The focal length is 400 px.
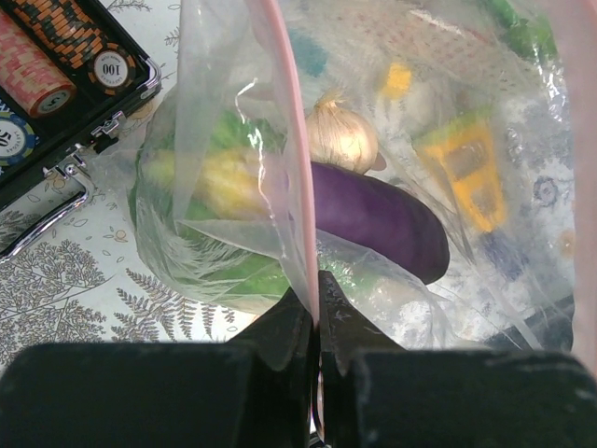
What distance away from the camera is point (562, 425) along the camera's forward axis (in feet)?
0.094

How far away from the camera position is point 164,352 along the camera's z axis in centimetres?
3.5

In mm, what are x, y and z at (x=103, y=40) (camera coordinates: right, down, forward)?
(-152, -143, 322)

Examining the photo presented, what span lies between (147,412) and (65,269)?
35.7 centimetres

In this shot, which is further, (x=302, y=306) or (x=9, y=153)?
(x=9, y=153)

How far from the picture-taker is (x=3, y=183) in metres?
0.299

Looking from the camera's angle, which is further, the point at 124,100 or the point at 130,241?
the point at 130,241

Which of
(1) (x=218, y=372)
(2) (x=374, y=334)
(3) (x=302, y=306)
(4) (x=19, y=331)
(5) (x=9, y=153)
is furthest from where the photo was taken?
(4) (x=19, y=331)

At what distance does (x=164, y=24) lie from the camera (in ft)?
1.210

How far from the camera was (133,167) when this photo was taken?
0.353 meters

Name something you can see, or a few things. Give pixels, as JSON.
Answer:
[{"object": "onion", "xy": [341, 137]}, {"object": "purple eggplant", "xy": [377, 210]}]

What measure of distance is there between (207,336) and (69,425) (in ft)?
1.173

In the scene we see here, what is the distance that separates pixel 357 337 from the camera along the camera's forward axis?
84mm

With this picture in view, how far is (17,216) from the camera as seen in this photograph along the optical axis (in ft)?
1.084

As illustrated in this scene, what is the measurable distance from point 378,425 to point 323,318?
6.9 cm

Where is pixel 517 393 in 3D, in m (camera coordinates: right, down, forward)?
(0.017, 0.013, 0.030)

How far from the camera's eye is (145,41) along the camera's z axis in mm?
364
